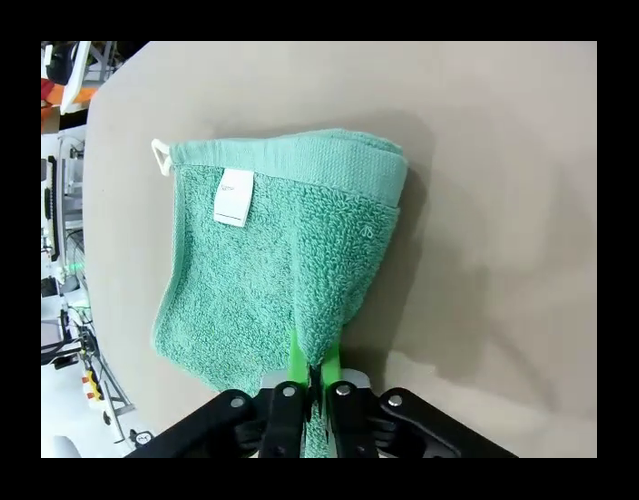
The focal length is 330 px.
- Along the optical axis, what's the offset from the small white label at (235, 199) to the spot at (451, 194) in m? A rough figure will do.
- approximately -0.04 m
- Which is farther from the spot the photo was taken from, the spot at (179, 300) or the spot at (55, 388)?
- the spot at (55, 388)
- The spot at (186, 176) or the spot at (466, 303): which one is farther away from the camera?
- the spot at (186, 176)
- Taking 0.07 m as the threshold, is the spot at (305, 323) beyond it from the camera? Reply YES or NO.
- YES
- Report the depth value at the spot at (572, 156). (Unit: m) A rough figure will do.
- approximately 0.09 m
